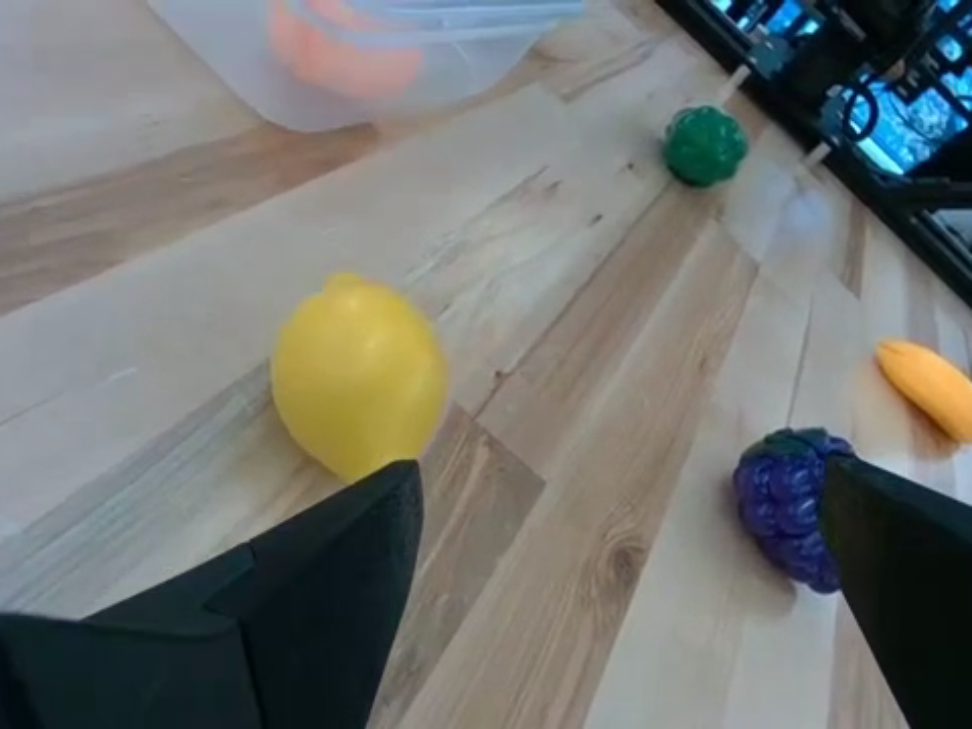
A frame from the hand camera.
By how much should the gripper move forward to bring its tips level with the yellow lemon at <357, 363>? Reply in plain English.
Roughly 48 mm.
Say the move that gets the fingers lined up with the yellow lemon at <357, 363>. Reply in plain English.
I'd say 56 mm left and 5 mm up.
